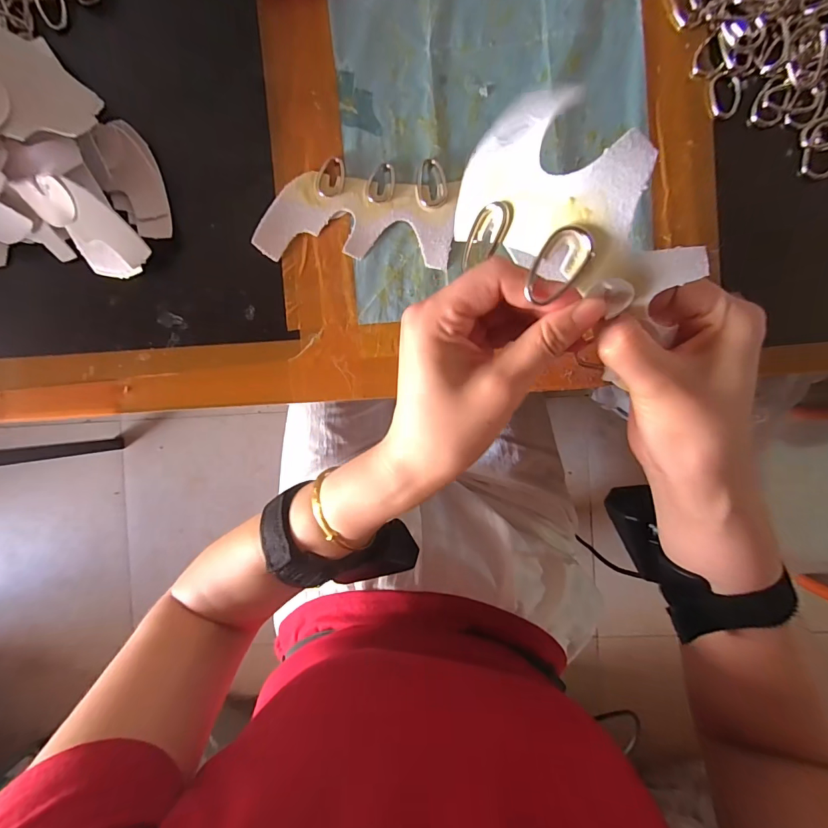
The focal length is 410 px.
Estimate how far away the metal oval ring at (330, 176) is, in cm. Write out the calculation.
Edges: (332, 157), (332, 197)
Real size ≈ 2.8 cm
Size in the image = 197 - 157 = 40 px
Distance = focal length × real size / size in the image = 410 × 2.8 / 40 = 28.7 cm
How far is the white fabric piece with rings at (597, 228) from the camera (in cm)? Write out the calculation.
Edges: (486, 131), (706, 277)
Real size ≈ 11.6 cm
Size in the image = √((706 - 486)² + (277 - 131)²) = 264 px
Distance = focal length × real size / size in the image = 410 × 11.6 / 264 = 18.0 cm
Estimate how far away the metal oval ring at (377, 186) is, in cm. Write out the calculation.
Edges: (382, 163), (382, 203)
Real size ≈ 2.8 cm
Size in the image = 203 - 163 = 40 px
Distance = focal length × real size / size in the image = 410 × 2.8 / 40 = 28.7 cm
